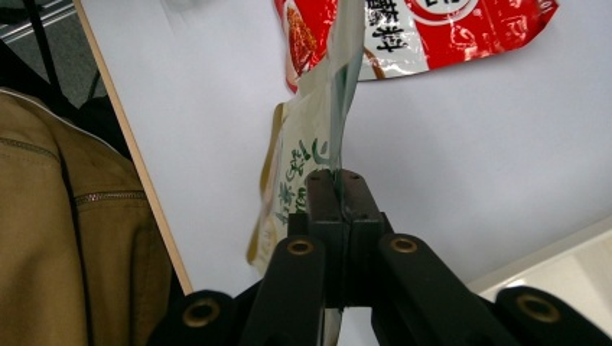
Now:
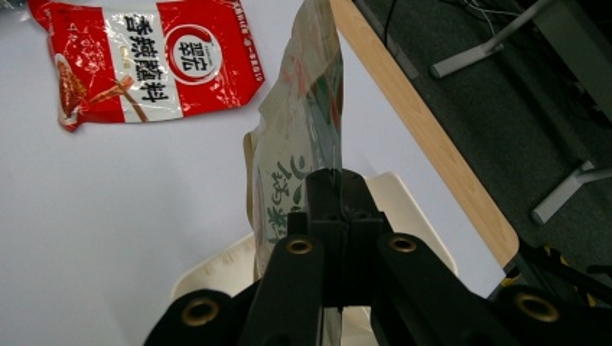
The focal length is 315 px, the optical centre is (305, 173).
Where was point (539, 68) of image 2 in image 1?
out of view
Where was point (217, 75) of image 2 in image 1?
[475, 8]
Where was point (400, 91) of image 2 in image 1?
out of view
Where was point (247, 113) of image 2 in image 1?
[518, 60]
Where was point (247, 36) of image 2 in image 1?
out of view
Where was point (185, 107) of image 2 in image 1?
[430, 57]
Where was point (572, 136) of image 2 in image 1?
out of view
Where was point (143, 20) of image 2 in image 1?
out of view
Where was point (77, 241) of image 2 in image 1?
hidden
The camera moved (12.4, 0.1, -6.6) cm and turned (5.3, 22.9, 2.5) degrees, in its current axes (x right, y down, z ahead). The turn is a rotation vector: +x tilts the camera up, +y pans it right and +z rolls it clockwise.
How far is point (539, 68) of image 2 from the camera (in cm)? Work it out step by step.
In image 1: out of view, so can't triangulate
Depth ≈ 169.8 cm
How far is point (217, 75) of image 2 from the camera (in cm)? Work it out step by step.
In image 1: (475, 8)
Lens distortion: small
Without the rotation = (475, 8) rotated by (-5.3, -22.9, -2.5) degrees = (326, 56)
Shift in x = 326 − 217 = 109 px
Pixels from centre = 326 − 305 = 21 px
Depth = (focal length × move right − pixels from centre × move ahead) / shift = (315 × 12.4 − 21 × (-6.6)) / 109 = (3906 − (-138.6)) / 109 = 4044.6 / 109 = 37.1 cm
